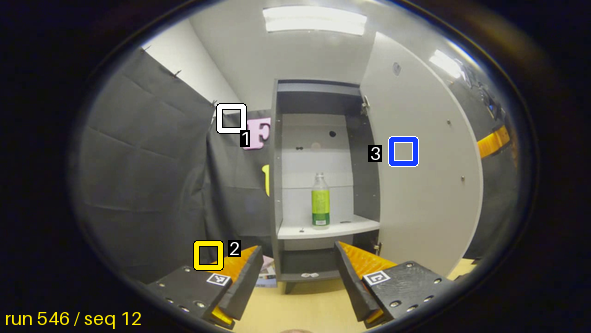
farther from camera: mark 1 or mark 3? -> Mark 1
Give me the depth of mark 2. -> About 32.8 inches
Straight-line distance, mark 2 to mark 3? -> About 55.0 inches
